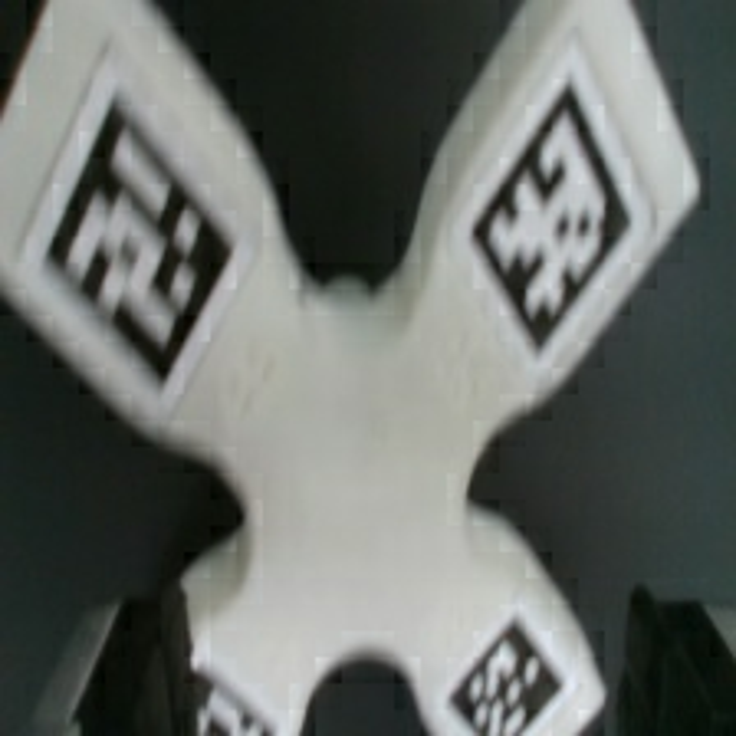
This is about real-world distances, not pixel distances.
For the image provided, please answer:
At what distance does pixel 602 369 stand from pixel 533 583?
0.046 metres

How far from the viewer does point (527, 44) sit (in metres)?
0.080

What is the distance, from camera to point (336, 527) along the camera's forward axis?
0.098 metres

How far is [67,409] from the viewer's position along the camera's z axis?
12.3 centimetres

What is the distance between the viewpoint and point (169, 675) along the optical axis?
7.6cm

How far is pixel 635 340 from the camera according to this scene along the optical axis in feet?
0.464

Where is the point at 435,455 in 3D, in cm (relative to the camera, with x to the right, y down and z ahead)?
(1.1, 1.0, 9.5)

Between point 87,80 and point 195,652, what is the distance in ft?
0.206

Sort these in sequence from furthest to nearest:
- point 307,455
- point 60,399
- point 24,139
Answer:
point 60,399 → point 307,455 → point 24,139

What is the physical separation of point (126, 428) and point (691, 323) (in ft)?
0.486

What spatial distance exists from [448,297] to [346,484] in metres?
0.027

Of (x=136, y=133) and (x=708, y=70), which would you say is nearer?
(x=136, y=133)

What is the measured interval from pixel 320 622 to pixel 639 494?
0.298 feet

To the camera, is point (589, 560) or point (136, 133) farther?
point (589, 560)

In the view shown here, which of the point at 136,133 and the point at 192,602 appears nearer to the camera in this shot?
the point at 136,133

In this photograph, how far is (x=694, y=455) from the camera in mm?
143

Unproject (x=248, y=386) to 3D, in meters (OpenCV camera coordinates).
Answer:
(-0.021, 0.002, 0.087)

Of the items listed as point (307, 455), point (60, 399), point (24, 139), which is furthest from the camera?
point (60, 399)

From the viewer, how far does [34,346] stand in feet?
0.398

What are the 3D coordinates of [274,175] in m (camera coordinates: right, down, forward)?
(-0.023, -0.025, 0.122)

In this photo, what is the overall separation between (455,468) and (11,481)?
105mm

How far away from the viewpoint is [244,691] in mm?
107

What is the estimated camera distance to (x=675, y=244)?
14.2 cm
